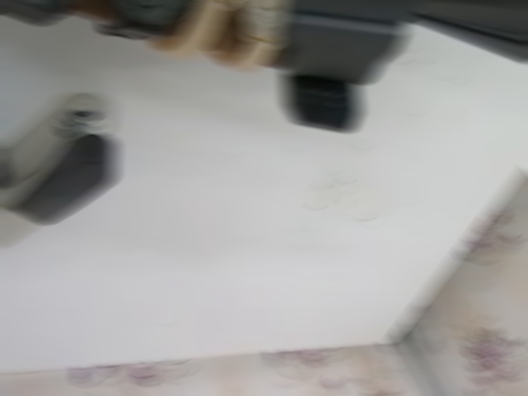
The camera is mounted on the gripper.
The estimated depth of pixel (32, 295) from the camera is 52.7 cm.
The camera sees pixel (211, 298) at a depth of 61.6 cm.
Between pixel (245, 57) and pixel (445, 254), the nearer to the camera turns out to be pixel (245, 57).
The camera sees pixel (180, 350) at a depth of 65.6 cm.
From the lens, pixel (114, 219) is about 50.2 cm away.
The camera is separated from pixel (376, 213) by 61.7 cm.
